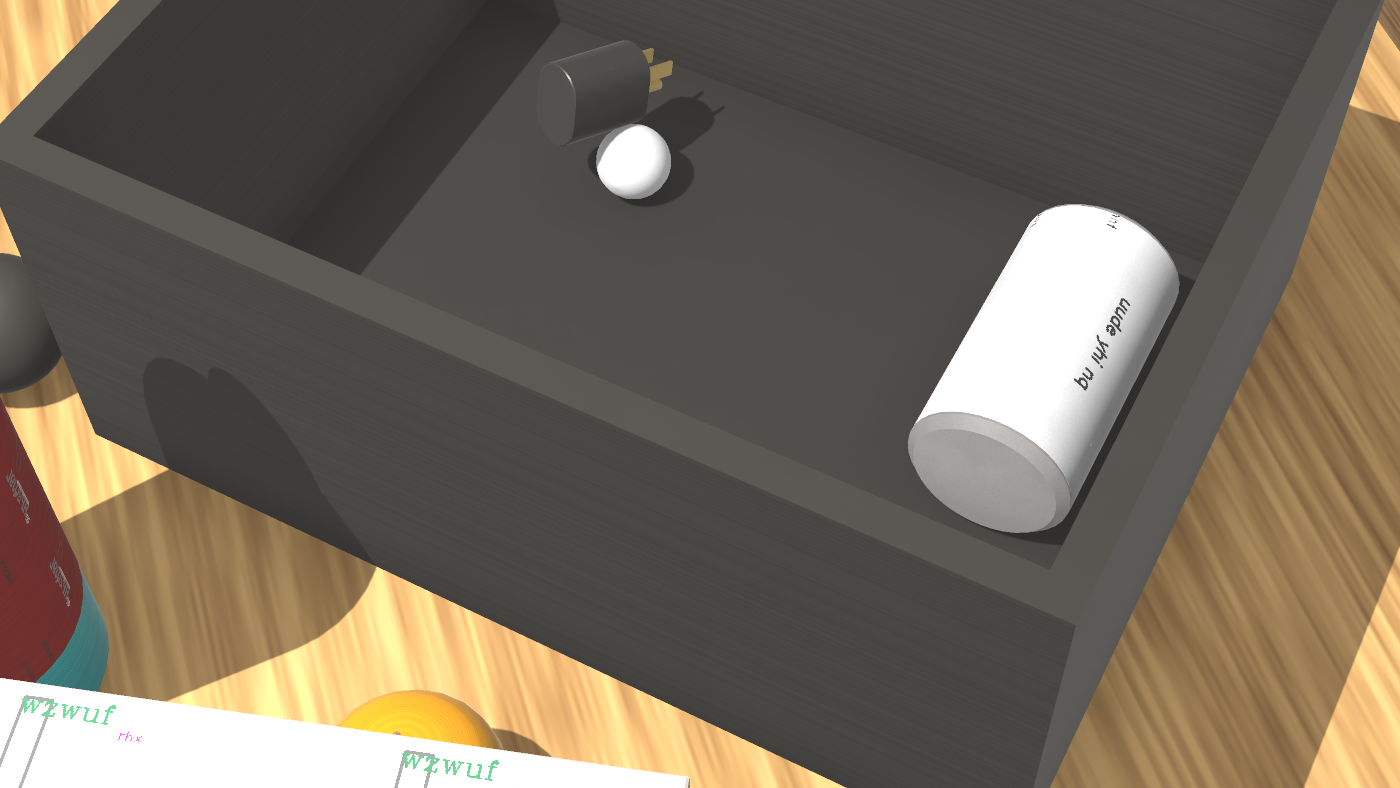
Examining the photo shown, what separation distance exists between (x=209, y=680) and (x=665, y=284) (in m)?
0.250

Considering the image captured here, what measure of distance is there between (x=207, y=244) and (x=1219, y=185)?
16.09 inches

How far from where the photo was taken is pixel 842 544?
64.7cm

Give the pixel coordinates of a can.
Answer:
(1045, 369)

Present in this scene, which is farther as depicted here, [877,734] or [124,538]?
[124,538]

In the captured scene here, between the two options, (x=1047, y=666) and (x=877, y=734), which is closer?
(x=1047, y=666)

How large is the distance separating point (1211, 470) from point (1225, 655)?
8.3 cm

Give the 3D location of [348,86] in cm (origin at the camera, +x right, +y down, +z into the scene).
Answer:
(-15.0, -13.1, 91.8)

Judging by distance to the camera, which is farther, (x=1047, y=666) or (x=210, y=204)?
(x=210, y=204)

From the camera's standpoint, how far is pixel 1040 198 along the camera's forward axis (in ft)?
3.045

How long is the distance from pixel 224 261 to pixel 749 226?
0.932 ft

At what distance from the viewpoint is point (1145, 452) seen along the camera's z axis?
65.2 centimetres

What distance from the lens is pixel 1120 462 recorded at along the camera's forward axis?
25.58 inches

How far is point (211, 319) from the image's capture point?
2.426ft

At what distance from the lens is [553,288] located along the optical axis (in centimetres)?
90.5

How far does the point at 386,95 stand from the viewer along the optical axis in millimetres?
952

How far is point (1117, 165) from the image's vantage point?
0.890m

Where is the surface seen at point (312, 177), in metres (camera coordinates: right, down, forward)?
(-0.166, -0.093, 0.920)
